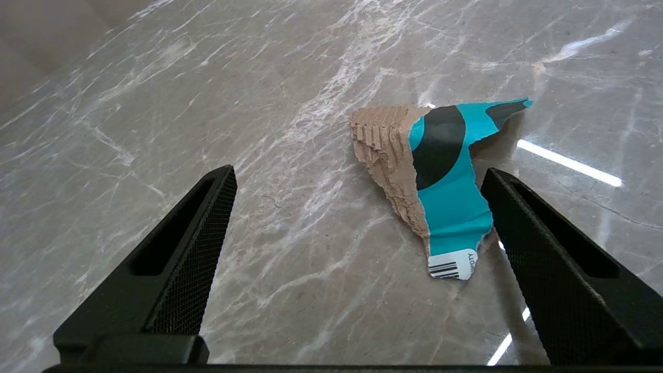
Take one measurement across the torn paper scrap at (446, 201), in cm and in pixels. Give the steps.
Physical size ~ 6.2 cm
Opposite edges: (440, 107), (451, 276)
Size in pixels = sqrt((451 - 440)**2 + (276 - 107)**2) = 169 px
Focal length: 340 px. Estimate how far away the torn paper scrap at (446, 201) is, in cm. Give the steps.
Distance = focal length * physical size / size in pixels = 340 * 6.2 / 169 = 12.5 cm
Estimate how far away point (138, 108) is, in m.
0.267
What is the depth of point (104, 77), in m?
0.318
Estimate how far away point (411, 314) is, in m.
0.124
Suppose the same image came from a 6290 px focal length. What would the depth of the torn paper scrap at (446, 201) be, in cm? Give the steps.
Distance = focal length * physical size / size in pixels = 6290 * 6.2 / 169 = 230.8 cm
